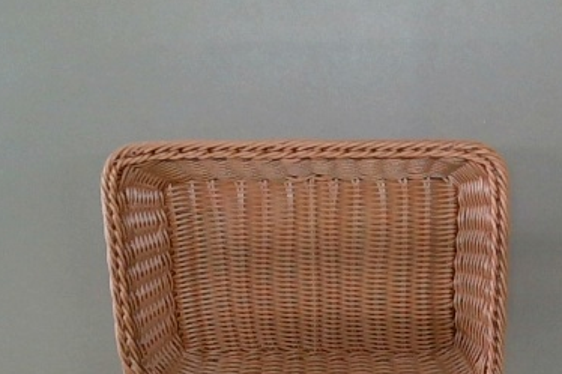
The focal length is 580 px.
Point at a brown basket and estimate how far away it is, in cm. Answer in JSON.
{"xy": [293, 275], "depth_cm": 55.7}
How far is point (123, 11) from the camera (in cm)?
51.6
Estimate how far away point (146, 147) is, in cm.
47.9
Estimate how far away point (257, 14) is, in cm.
51.5
